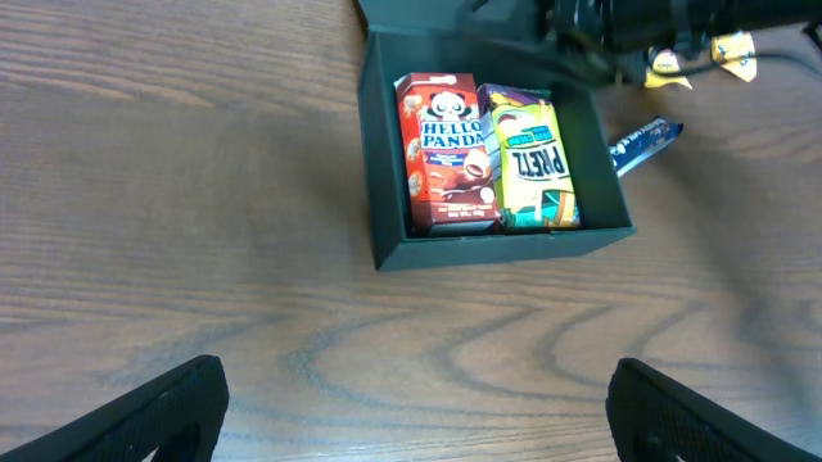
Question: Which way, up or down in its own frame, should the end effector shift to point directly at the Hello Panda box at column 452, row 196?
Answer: Down

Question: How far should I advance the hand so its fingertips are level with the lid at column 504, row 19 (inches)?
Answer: 14.0 in

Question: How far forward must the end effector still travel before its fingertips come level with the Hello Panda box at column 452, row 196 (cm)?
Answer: 24.7 cm

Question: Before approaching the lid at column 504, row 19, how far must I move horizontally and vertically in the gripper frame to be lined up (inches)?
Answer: Right: 3.2 in, up: 3.1 in

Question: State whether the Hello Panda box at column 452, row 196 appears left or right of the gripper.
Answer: Right

